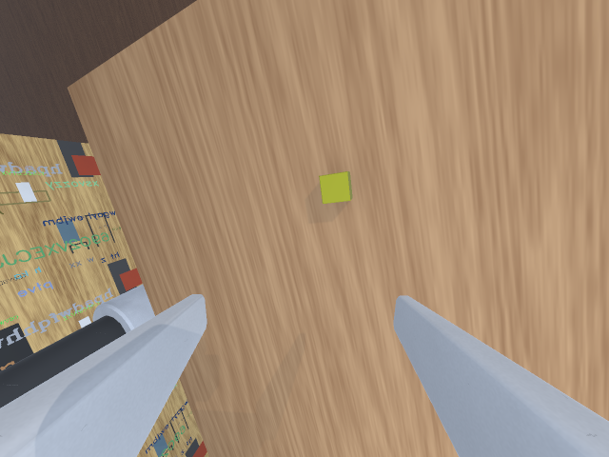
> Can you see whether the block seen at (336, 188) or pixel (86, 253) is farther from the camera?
Pixel (86, 253).
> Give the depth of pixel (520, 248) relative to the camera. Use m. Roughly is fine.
0.16 m.
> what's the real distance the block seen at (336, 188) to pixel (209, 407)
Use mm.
380 mm.
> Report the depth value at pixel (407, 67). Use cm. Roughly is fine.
15 cm.
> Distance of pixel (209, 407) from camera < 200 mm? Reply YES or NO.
NO.
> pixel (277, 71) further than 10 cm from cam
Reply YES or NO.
YES.
